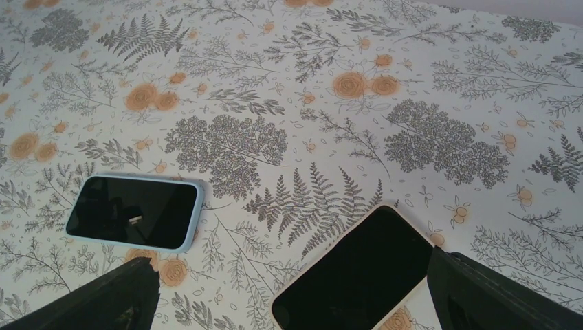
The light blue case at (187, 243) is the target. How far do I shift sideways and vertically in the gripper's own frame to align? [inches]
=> In the gripper's own frame, pointing the fingers straight at the light blue case at (187, 243) calls for a shift of 4.5 inches left and 5.0 inches down.
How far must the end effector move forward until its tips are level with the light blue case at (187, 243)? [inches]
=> Projected onto the approach axis, the distance from the fingertips to the light blue case at (187, 243) comes to 6.4 inches.
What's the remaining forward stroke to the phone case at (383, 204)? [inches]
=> The fingertips would draw level with the phone case at (383, 204) after a forward move of 7.0 inches.
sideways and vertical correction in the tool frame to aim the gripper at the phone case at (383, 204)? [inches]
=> The in-plane displacement from the gripper axis to the phone case at (383, 204) amounts to 3.2 inches right and 3.4 inches down.
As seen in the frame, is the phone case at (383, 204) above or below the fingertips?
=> In the frame, the phone case at (383, 204) is above the fingertips.
